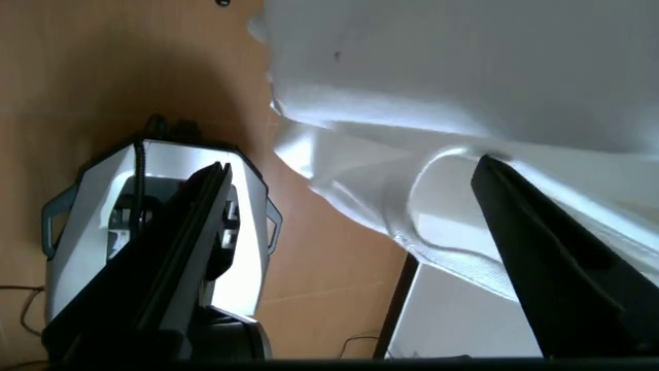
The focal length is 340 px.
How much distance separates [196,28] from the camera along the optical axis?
0.959m

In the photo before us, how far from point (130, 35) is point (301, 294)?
1219 millimetres

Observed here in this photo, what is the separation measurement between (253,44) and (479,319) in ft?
4.521

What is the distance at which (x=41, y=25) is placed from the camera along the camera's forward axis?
824 mm

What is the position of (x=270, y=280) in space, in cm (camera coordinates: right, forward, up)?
(-24.6, 148.0, -41.7)

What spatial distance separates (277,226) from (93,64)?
680mm

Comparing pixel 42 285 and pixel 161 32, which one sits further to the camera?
pixel 42 285

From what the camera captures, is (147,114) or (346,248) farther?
(346,248)

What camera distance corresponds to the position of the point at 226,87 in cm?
105.6

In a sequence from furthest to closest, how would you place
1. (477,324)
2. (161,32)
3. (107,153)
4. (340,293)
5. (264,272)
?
(340,293) → (477,324) → (264,272) → (161,32) → (107,153)

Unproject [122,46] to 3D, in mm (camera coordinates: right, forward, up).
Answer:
(-552, 906, 375)

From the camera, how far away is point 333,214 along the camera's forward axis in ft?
4.775

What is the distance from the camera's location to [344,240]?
1.559 metres

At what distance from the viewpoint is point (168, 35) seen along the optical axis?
3.082 ft

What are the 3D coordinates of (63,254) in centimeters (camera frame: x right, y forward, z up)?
(-67.2, 85.7, -17.5)

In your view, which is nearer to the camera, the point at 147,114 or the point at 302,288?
the point at 147,114

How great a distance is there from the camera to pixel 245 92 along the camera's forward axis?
1.086 metres

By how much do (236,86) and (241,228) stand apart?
447 millimetres

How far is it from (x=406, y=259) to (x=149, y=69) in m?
1.439

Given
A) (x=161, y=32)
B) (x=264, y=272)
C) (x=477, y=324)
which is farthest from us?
(x=477, y=324)

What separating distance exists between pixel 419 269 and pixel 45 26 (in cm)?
169.8

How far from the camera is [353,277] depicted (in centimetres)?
168.9

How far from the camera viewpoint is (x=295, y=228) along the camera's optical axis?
1413 millimetres
